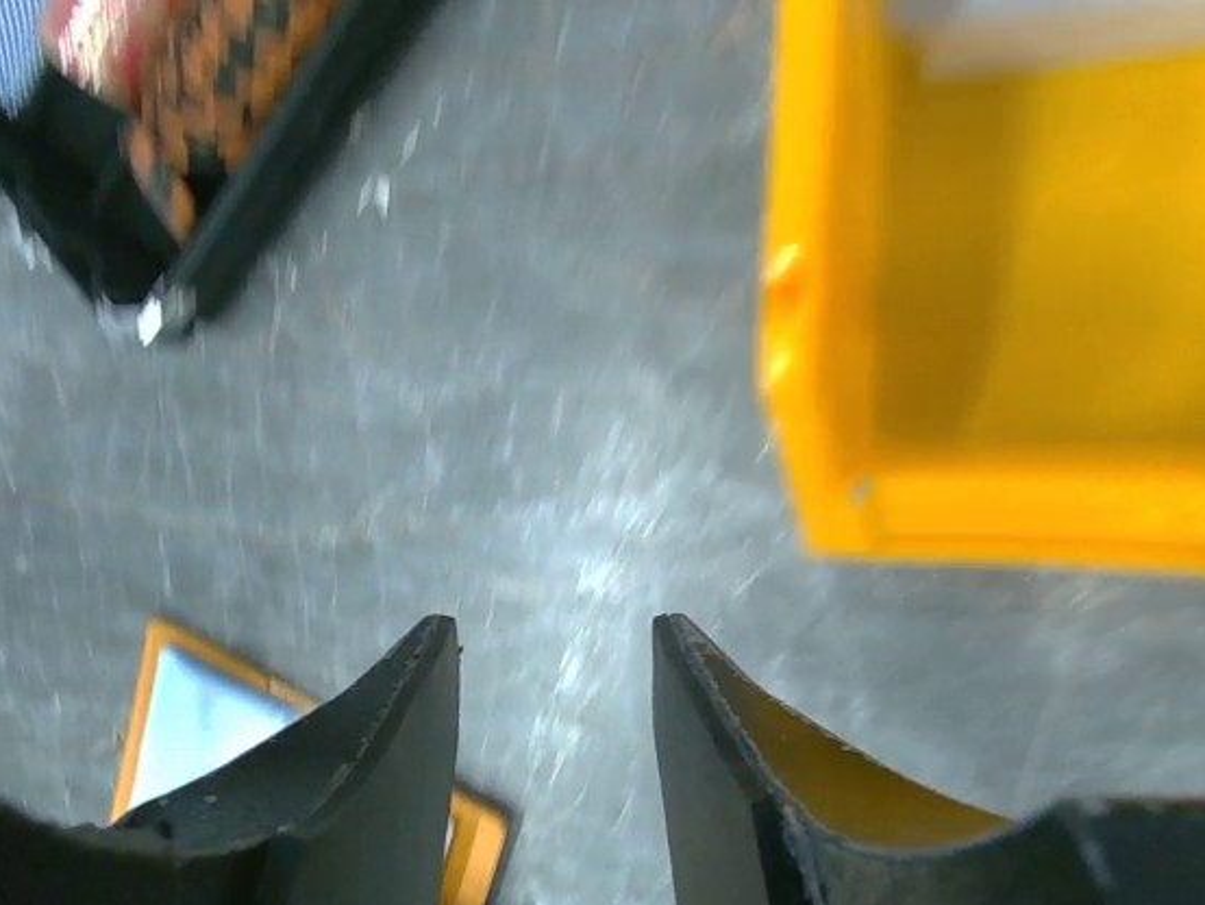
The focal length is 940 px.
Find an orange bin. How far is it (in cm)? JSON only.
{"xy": [1127, 310], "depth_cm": 21.2}
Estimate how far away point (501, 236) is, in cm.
27.6
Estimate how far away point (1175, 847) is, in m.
0.03
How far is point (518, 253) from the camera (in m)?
0.27
